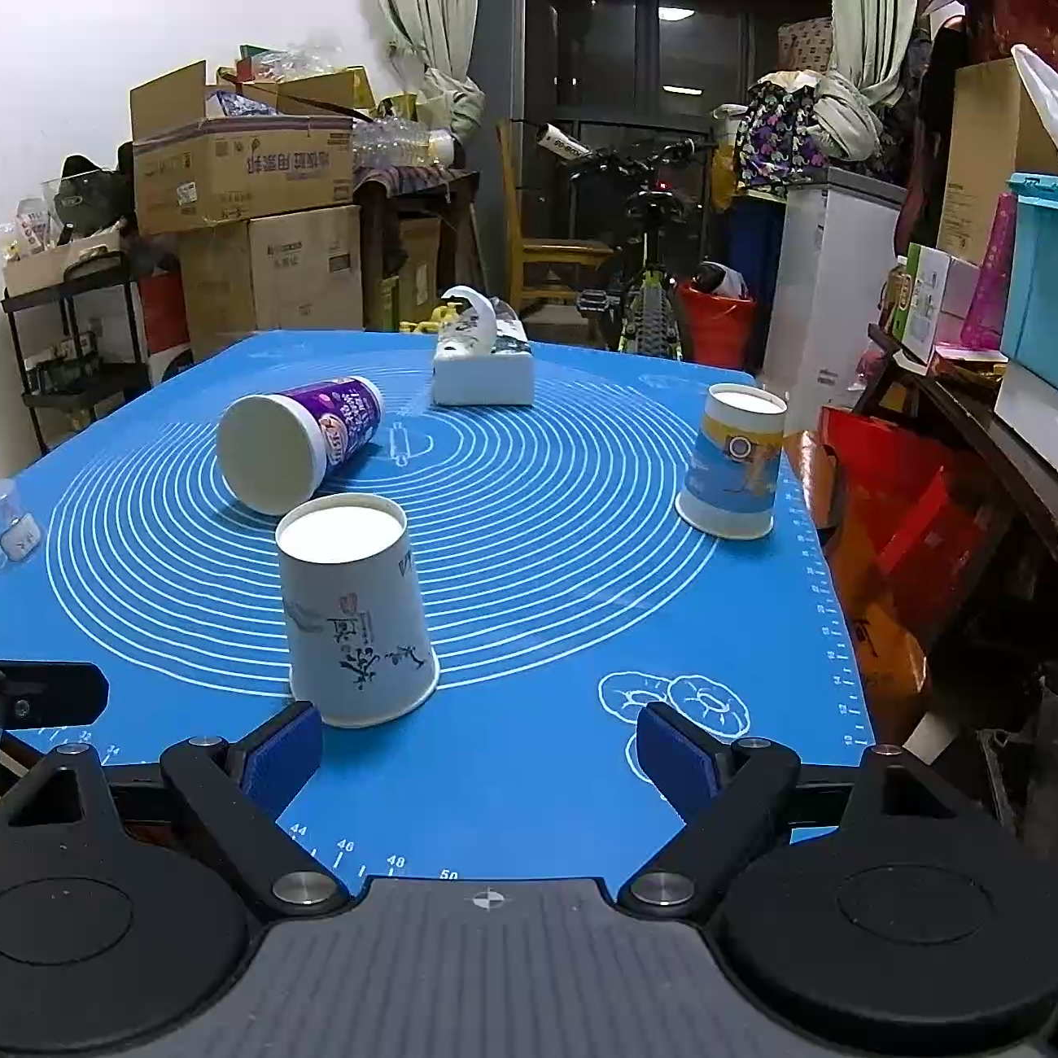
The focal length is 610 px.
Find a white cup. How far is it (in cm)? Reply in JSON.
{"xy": [356, 618], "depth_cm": 22.1}
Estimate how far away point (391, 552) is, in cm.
22.1
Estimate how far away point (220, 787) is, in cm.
7.8
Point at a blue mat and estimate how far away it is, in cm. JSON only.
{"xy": [554, 584], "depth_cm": 33.0}
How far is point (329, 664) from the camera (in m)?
0.231
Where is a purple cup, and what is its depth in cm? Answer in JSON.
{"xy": [299, 452], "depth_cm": 35.6}
